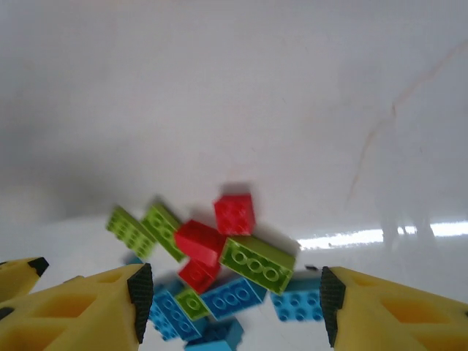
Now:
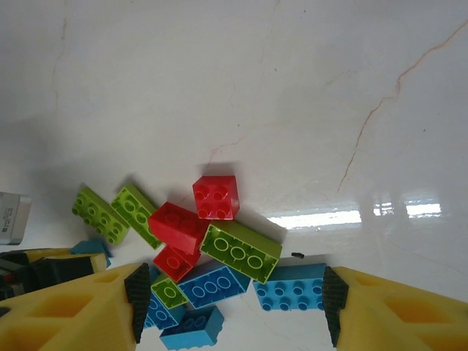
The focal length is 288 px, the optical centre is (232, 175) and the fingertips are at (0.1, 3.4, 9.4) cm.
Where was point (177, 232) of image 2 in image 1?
[199, 246]
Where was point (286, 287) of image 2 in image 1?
[301, 299]
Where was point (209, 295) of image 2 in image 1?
[229, 307]
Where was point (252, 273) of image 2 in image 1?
[269, 284]
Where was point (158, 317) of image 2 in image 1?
[182, 328]
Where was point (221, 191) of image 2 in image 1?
[239, 208]
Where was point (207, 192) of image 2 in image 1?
[226, 209]
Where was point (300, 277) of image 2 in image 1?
[314, 288]
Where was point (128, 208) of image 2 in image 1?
[155, 224]
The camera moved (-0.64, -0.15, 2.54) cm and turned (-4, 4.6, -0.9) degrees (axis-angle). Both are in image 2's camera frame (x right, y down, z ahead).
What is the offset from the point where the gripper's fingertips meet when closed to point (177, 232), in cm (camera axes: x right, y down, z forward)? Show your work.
In image 1: (199, 246)
Lens distortion: small
Without the rotation = (199, 246) rotated by (4, -4.6, 0.9) degrees = (175, 225)
Parallax in y = 225 - 232 = -7 px, too small to triangulate
Depth: about 24.3 cm
Right of the camera = (x - centre x) * depth / focal length = (177 - 232) * 24.3 / 288 = -4.6 cm
Down from the camera = (y - centre y) * depth / focal length = (232 - 175) * 24.3 / 288 = 4.8 cm
From the fingertips = (right, down, depth) - fingertips = (-4.6, 4.8, 24.3) - (0.1, 3.4, 9.4) = (-4.7, 1.4, 14.9) cm
If I closed now, would that point be between the fingertips? no
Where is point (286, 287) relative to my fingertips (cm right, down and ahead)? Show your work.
In image 1: (301, 299)
Lens distortion: small
Without the rotation = (301, 299) rotated by (4, -4.6, 0.9) degrees = (274, 275)
Parallax in x = 274 - 286 = -12 px
Pixels from centre = 274 - 232 = 42 px
Depth = (focal length * move right - pixels from centre * move ahead) / parallax = (288 * (-0.64) - 42 * 2.54) / (-12) = (-184.32 - 106.68) / (-12) = -291 / (-12) = 24.2 cm
Right of the camera = (x - centre x) * depth / focal length = (286 - 232) * 24.2 / 288 = 4.5 cm
Down from the camera = (y - centre y) * depth / focal length = (287 - 175) * 24.2 / 288 = 9.4 cm
From the fingertips = (right, down, depth) - fingertips = (4.5, 9.4, 24.2) - (0.1, 3.4, 9.4) = (4.4, 6.0, 14.8) cm
If I closed now, would that point be between the fingertips? no
